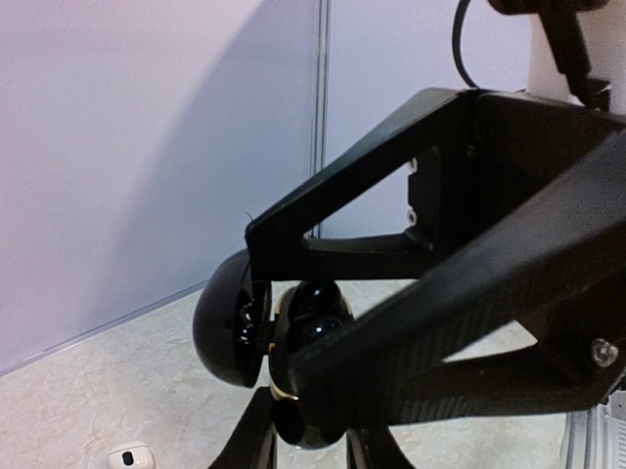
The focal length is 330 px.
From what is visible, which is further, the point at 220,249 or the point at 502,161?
the point at 220,249

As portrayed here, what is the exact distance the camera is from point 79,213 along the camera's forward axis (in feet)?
1.529

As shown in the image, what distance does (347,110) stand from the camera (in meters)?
0.852

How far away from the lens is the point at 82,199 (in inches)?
18.31

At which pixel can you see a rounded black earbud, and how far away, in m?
(313, 298), 0.090 m

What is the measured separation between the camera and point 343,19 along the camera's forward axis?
77.4cm

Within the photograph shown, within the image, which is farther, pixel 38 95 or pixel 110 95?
pixel 110 95

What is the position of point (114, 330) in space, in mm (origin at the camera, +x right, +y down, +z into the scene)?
(-351, 182, 511)

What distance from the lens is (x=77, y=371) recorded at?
1.322ft

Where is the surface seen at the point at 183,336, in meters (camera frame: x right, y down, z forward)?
(-0.217, 0.183, 0.521)

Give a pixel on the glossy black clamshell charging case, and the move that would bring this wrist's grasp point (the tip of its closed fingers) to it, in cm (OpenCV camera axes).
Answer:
[225,332], offset (-1.9, -3.0, -2.4)

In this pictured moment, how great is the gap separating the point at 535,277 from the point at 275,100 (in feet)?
2.628

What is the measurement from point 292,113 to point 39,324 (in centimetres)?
74.5

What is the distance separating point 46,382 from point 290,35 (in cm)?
89.1

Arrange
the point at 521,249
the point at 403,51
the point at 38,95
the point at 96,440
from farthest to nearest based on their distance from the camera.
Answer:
the point at 403,51 > the point at 38,95 > the point at 96,440 > the point at 521,249

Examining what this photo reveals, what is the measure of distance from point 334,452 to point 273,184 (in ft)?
2.099

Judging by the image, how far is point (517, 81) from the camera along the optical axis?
1.864ft

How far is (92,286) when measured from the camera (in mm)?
510

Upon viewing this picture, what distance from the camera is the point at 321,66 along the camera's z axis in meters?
0.844
